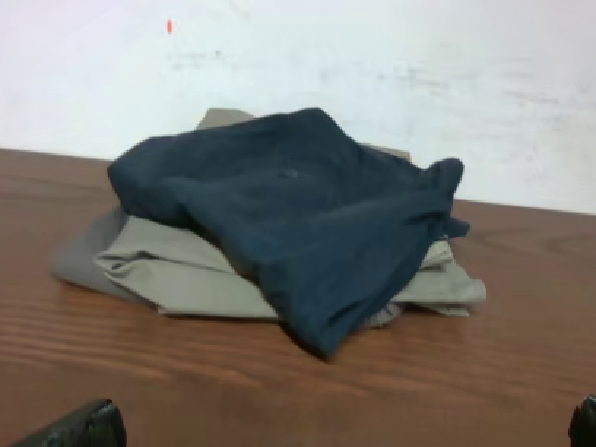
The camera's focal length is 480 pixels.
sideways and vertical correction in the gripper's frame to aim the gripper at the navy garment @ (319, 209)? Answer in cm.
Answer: Left 3 centimetres, down 6 centimetres.
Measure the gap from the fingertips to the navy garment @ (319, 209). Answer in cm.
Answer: About 30 centimetres.
